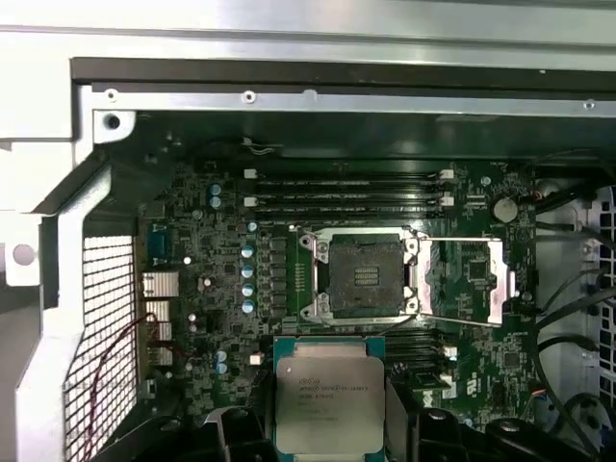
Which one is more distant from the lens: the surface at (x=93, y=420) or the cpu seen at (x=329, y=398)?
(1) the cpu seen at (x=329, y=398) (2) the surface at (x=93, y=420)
(2) the surface at (x=93, y=420)
